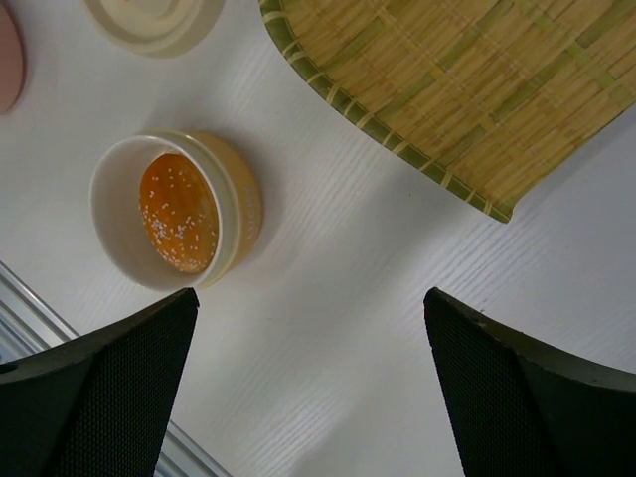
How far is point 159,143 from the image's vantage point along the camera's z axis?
254mm

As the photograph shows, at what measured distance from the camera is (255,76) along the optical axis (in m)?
0.27

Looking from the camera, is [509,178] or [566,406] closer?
[566,406]

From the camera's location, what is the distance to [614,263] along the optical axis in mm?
235

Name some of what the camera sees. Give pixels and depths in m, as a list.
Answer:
- orange-walled round tier [229,199]: 0.250 m

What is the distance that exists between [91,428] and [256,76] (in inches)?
9.72

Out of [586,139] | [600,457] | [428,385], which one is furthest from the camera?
[428,385]

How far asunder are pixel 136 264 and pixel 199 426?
0.19m

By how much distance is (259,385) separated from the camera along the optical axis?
341 mm

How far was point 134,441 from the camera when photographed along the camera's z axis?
0.322 ft

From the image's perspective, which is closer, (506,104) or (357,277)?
(506,104)

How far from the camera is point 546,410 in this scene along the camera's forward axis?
7.0 centimetres

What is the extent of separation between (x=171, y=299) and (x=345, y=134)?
17.8 centimetres

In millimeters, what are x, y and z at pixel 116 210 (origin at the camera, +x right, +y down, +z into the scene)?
(-148, -23, 285)

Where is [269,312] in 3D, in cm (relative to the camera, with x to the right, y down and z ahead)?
(-3.9, 5.8, 31.8)

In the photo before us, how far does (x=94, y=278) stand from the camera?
1.208ft

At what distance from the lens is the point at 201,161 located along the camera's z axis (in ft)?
0.79

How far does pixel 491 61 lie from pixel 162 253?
233 millimetres
